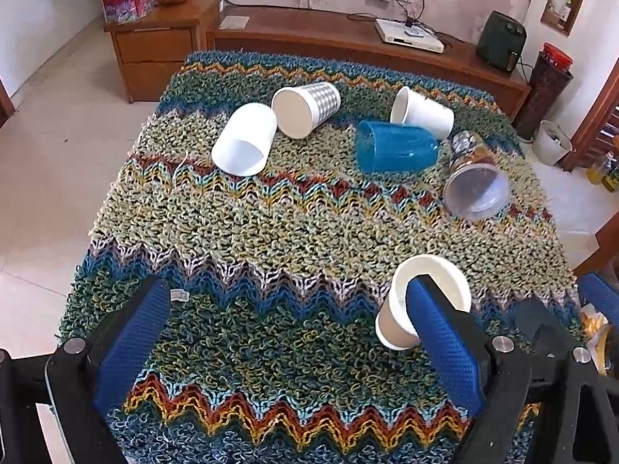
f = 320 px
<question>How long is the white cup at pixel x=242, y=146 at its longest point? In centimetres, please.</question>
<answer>I'd say 9.9 centimetres.</answer>
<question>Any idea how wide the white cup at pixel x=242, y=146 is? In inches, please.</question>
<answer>That'd be about 2.4 inches.</answer>
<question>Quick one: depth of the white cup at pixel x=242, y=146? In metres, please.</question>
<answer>It's 0.360 metres away.</answer>
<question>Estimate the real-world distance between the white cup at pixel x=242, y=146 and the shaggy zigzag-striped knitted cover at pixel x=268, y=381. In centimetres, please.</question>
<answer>25.0 centimetres</answer>
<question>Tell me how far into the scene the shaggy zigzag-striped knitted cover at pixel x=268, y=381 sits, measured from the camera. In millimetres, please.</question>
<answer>246 millimetres.</answer>
